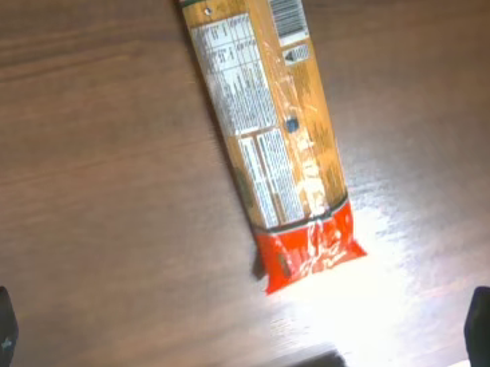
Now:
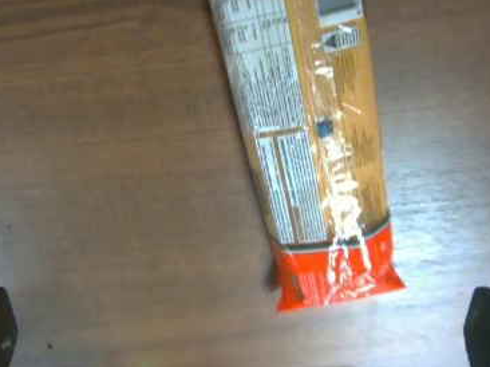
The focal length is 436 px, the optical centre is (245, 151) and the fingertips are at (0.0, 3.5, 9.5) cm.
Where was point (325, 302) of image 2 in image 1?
[309, 272]
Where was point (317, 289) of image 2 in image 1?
[302, 262]
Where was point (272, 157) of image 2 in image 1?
[253, 153]
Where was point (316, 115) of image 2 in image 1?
[285, 115]
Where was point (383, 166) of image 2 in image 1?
[338, 152]
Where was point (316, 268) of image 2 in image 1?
[299, 244]
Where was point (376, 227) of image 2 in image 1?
[340, 202]
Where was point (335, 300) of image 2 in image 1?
[316, 270]
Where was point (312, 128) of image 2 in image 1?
[283, 126]
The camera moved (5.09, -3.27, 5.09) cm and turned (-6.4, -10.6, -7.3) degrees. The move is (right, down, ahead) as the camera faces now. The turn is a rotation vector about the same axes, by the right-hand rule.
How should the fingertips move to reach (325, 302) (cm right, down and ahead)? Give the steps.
In image 1: (309, 272)
Lens distortion: small
Corrected for the turn = (309, 272) rotated by (6.4, 10.6, 7.3) degrees = (378, 237)
Shift in y = 237 - 302 = -65 px
Pixels from centre = 237 - 151 = 86 px
Depth = (focal length * move down - pixels from centre * move ahead) / shift = (436 * (-3.27) - 86 * 5.09) / (-65) = (-1425.72 - 437.74) / (-65) = -1863.46 / (-65) = 28.7 cm
Right of the camera = (x - centre x) * depth / focal length = (325 - 245) * 28.7 / 436 = 5.3 cm
Down from the camera = (y - centre y) * depth / focal length = (302 - 151) * 28.7 / 436 = 9.9 cm
From the fingertips = (right, down, depth) - fingertips = (5.3, 9.9, 28.7) - (0.0, 3.5, 9.5) = (5.3, 6.4, 19.2) cm
Would closing now pinch that exact spot? no
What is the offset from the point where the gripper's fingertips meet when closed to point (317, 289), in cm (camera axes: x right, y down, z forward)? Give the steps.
In image 1: (302, 262)
Lens distortion: small
Corrected for the turn = (302, 262) rotated by (6.4, 10.6, 7.3) degrees = (373, 226)
Shift in y = 226 - 289 = -63 px
Pixels from centre = 226 - 151 = 75 px
Depth = (focal length * move down - pixels from centre * move ahead) / shift = (436 * (-3.27) - 75 * 5.09) / (-63) = (-1425.72 - 381.75) / (-63) = -1807.47 / (-63) = 28.7 cm
Right of the camera = (x - centre x) * depth / focal length = (317 - 245) * 28.7 / 436 = 4.7 cm
Down from the camera = (y - centre y) * depth / focal length = (289 - 151) * 28.7 / 436 = 9.1 cm
From the fingertips = (right, down, depth) - fingertips = (4.7, 9.1, 28.7) - (0.0, 3.5, 9.5) = (4.7, 5.6, 19.2) cm
Would closing now pinch that exact spot? no
